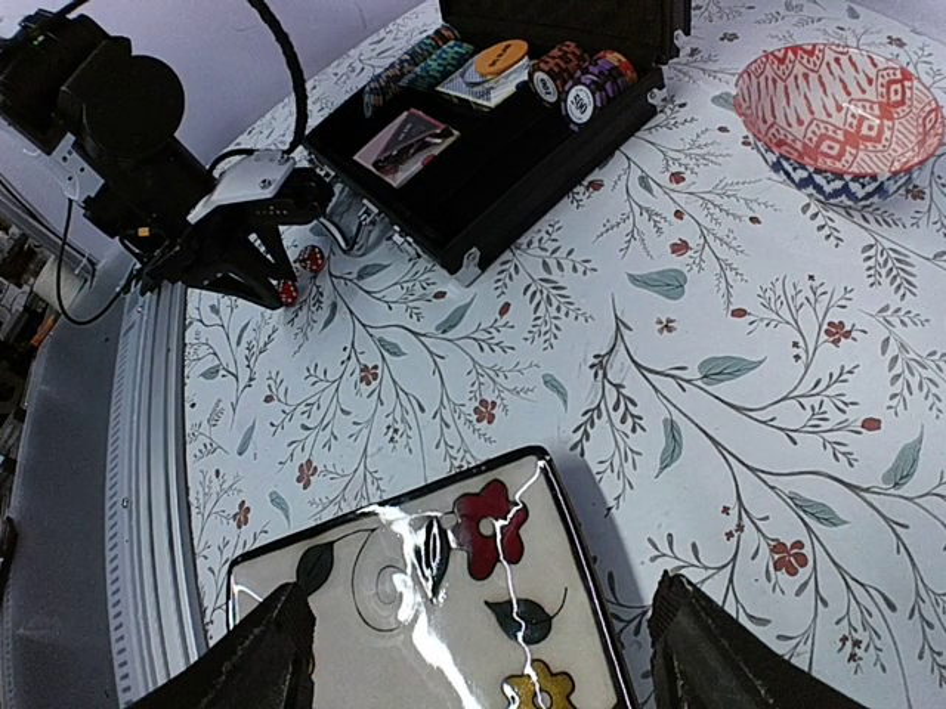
### Tell me the along-axis distance from the gripper's tips to the plate at (442, 590).
A: 0.14 m
B: 0.08 m
C: 0.05 m
B

### Side of the plate at (442, 590) with respect to the end effector: left or right?
A: right
B: left
B

